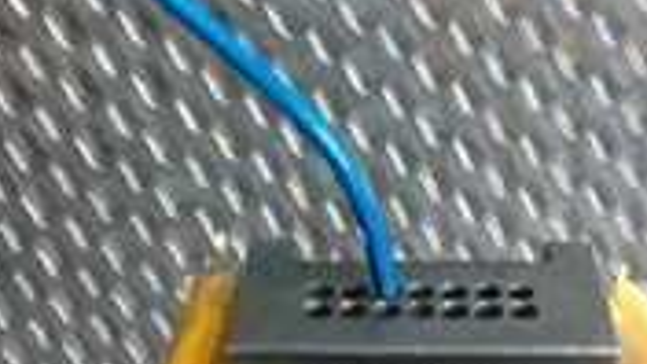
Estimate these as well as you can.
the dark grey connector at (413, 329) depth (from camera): 11.8 centimetres.
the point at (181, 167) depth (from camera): 33.5 centimetres.
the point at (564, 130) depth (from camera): 32.3 centimetres.
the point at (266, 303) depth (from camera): 12.3 centimetres.
